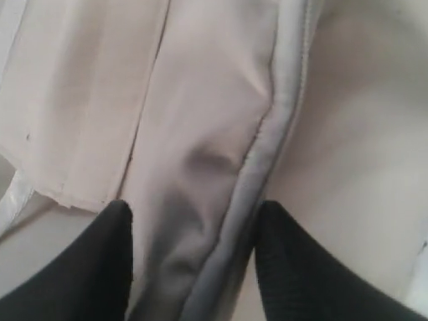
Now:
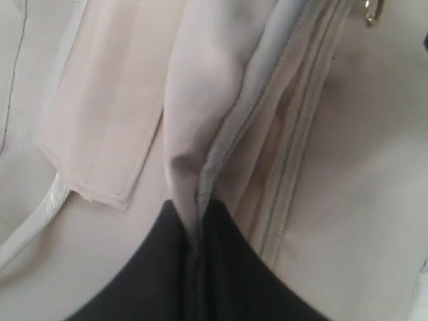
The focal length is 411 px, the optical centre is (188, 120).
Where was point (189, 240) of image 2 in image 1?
on the gripper
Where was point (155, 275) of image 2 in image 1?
on the gripper
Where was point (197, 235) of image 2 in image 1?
on the gripper
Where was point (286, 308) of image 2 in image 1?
on the gripper
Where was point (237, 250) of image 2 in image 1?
on the gripper
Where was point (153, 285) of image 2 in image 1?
on the gripper
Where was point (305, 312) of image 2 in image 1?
on the gripper
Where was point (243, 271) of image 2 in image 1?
on the gripper
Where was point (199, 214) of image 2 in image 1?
on the gripper
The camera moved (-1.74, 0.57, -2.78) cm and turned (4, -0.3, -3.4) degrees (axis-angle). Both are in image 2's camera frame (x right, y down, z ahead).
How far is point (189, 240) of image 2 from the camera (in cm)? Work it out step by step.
Same point in image 1: it moves with the camera, so can't triangulate
Depth ≈ 10.0 cm
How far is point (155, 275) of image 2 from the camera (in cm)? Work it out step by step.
Same point in image 1: it moves with the camera, so can't triangulate
Depth ≈ 7.8 cm
